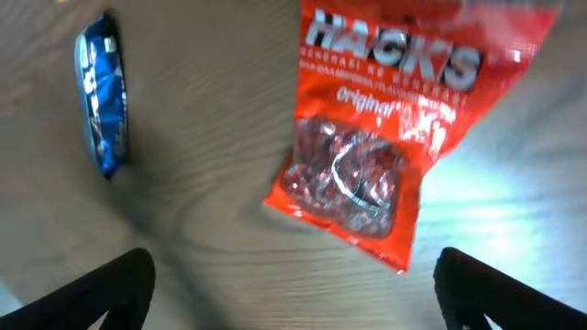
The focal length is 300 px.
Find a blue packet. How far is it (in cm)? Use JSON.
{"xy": [101, 92], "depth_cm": 25.5}
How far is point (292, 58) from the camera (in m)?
0.200
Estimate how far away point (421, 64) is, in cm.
14.5
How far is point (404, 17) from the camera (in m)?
0.150
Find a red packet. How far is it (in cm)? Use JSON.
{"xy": [367, 137], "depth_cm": 16.6}
